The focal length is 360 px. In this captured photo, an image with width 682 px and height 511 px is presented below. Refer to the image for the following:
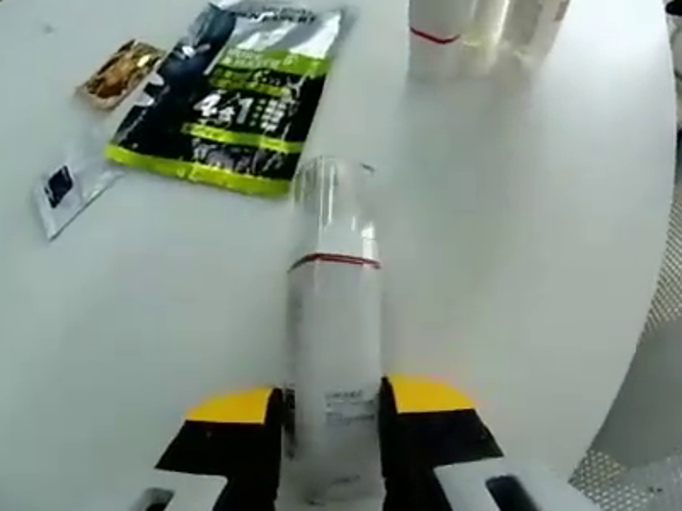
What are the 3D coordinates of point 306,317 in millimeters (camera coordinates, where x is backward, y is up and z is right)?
(-114, -20, -11)

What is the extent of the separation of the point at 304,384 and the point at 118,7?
385mm

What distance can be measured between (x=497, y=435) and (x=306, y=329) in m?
0.090

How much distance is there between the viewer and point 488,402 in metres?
0.129

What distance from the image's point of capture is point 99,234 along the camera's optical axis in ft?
0.535

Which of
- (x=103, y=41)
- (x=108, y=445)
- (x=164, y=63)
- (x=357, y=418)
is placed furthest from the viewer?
(x=103, y=41)

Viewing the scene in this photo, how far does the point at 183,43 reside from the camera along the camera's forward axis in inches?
8.06

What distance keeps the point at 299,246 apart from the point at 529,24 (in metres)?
0.168

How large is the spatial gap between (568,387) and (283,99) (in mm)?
200

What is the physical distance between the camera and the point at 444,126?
172 millimetres

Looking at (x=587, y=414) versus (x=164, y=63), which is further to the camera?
(x=164, y=63)

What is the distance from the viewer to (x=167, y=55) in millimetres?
200

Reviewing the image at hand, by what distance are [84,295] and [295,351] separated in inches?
4.87

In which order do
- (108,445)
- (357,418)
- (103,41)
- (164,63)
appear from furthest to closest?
(103,41)
(164,63)
(108,445)
(357,418)

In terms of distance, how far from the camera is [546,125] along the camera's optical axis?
17.0cm

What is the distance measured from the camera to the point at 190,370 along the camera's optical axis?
139 mm

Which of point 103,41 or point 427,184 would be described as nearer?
point 427,184

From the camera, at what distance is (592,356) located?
130 mm

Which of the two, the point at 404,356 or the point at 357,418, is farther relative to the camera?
the point at 404,356

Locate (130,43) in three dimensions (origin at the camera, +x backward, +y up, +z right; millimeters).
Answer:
(-218, 168, -169)

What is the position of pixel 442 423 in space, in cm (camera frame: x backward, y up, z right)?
(-7.9, -4.1, 2.5)

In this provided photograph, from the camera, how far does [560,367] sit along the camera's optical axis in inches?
5.13

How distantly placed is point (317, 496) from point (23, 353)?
18.0cm
